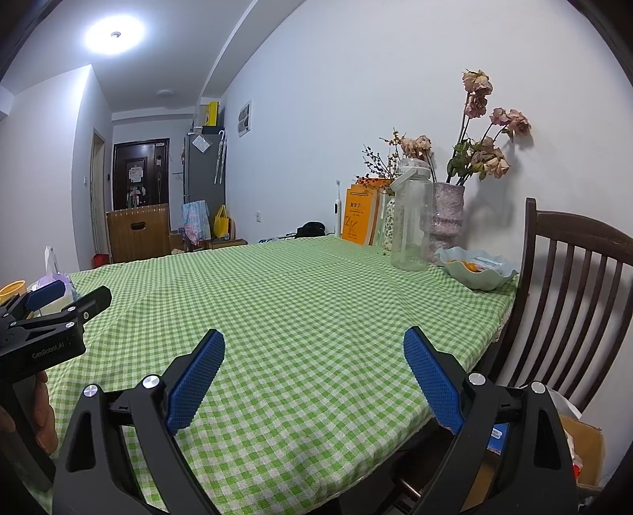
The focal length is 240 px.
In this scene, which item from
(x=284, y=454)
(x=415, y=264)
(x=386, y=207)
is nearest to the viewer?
(x=284, y=454)

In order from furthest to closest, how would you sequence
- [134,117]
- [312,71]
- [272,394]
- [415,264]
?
1. [134,117]
2. [312,71]
3. [415,264]
4. [272,394]

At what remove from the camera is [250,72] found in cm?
192.8

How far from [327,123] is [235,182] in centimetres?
169.5

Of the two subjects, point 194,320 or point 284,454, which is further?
point 194,320

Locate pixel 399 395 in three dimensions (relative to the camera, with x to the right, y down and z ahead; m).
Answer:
(0.085, 0.134, 0.211)

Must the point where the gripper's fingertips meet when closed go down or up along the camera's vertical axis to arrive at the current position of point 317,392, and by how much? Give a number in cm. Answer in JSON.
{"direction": "down", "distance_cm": 9.3}

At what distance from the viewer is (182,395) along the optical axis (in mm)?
67

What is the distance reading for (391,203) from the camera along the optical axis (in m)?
0.776

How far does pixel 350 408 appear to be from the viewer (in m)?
0.198

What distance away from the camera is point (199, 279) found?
51.7 centimetres

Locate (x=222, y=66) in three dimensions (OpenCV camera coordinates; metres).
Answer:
(-1.107, -2.331, 2.047)

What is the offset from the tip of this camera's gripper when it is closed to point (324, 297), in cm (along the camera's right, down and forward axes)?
(1.6, 2.7, 31.5)

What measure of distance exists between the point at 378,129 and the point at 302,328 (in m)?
0.902

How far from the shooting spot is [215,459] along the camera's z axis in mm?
132

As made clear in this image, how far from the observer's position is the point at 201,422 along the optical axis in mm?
167

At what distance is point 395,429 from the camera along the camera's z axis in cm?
16.9

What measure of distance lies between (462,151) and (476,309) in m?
0.368

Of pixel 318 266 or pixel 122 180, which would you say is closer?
pixel 318 266

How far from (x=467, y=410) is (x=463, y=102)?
886mm

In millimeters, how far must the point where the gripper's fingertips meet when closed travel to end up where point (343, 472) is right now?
122

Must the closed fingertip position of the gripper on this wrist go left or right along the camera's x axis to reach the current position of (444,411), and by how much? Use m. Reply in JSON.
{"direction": "right", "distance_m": 0.046}

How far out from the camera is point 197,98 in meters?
3.062

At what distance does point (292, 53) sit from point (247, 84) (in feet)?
3.202

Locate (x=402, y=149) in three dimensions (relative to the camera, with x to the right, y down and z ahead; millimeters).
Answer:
(263, -340, 643)

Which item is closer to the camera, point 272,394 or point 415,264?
point 272,394

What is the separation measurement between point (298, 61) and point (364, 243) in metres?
1.390
